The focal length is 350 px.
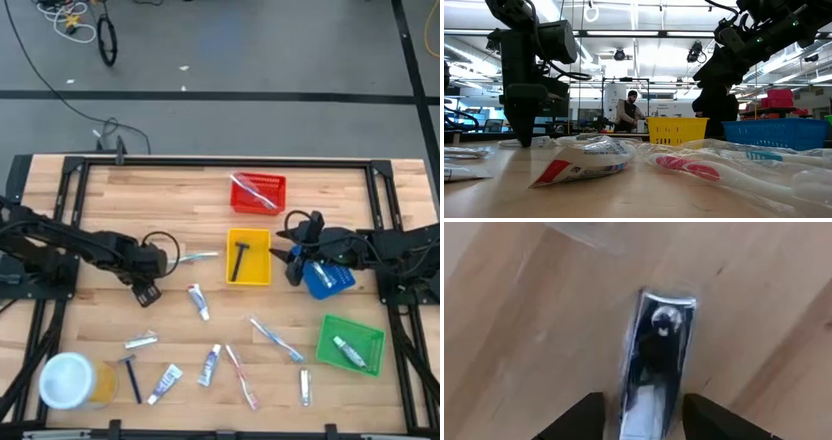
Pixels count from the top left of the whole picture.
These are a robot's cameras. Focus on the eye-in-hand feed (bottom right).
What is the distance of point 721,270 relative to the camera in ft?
0.327

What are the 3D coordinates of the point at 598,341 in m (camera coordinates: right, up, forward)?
(-0.012, -0.003, 0.098)

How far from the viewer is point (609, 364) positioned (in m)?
0.100

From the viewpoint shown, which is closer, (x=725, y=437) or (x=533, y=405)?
(x=725, y=437)

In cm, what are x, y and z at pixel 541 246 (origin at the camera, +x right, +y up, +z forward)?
(-2.6, 2.3, 9.3)

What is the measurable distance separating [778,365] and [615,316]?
0.168 ft

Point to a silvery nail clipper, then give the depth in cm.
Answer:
(649, 402), 10.0 cm

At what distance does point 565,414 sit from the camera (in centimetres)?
8.6

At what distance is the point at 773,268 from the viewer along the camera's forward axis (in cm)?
10.1

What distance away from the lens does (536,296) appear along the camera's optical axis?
9.4cm

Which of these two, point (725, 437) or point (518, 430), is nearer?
point (725, 437)

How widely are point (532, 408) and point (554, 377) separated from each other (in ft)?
0.038

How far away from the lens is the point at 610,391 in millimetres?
101

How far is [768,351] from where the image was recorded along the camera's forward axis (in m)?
0.105

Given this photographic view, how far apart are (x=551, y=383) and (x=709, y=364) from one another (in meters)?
0.047

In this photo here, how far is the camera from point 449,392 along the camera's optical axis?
95 millimetres

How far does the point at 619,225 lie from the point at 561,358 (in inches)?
1.59
